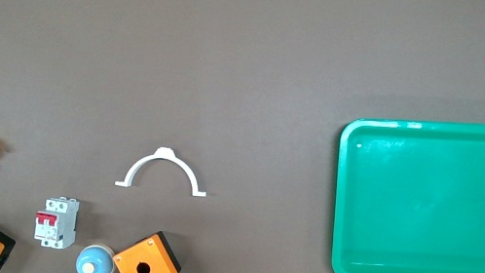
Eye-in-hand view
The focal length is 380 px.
Prompt: Pushing the breaker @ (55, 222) leftward: does that bring it nearer the image centre?
a. no
b. yes
Response: a

Prompt: Drag the breaker horizontally toward the nearest side edge of the frame. Which of its sides is at the front, left or right?
a. left
b. right
Response: a

